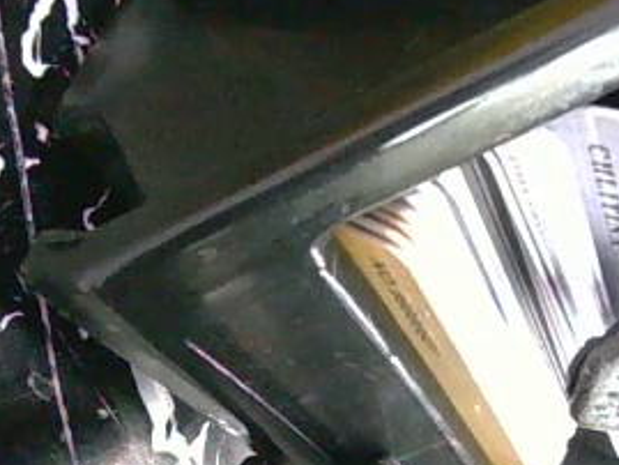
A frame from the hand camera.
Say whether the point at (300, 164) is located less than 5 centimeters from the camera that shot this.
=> no
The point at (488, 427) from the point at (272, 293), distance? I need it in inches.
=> approx 2.1 inches
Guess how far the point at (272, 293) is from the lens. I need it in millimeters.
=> Somewhere near 106 millimeters.
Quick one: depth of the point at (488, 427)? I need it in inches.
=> Roughly 5.6 inches.
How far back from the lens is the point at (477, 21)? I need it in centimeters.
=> The depth is 9.4 centimeters.
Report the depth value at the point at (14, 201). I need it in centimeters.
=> About 12.0 centimeters.
